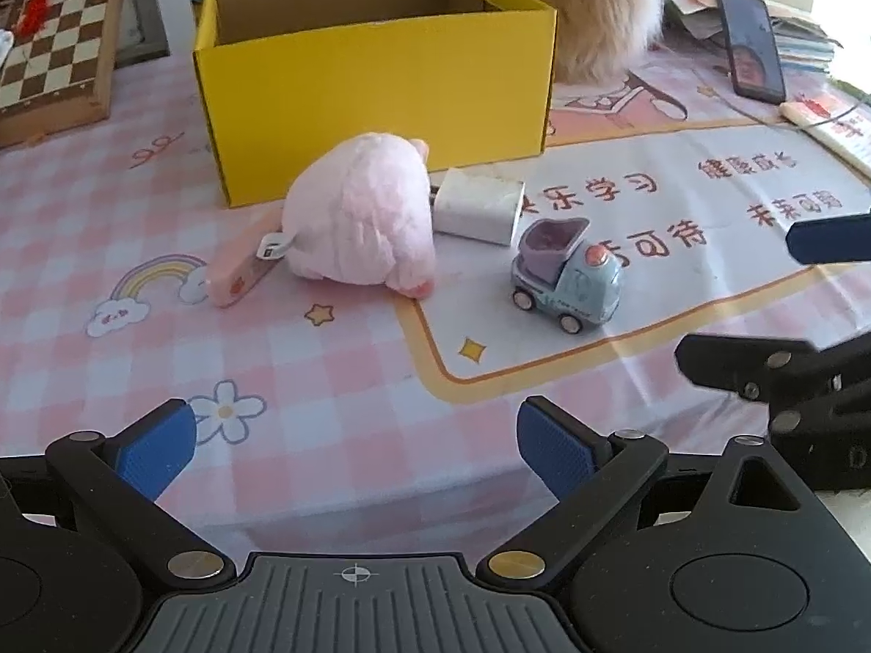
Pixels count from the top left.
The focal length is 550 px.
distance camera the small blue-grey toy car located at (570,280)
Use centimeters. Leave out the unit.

25.8

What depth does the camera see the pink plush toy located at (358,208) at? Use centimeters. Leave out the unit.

25.7

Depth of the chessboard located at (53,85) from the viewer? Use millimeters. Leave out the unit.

470

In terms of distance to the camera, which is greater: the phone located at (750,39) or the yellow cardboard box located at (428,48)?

phone

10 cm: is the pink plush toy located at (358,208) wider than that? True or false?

False

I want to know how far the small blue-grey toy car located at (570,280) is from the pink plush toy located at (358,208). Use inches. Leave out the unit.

4.4

